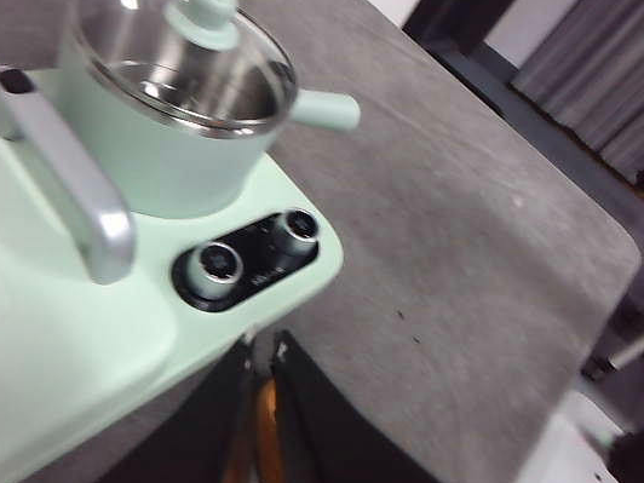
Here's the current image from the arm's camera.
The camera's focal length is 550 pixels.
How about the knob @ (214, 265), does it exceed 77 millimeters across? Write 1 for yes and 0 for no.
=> 0
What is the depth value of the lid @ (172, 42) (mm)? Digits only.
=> 356
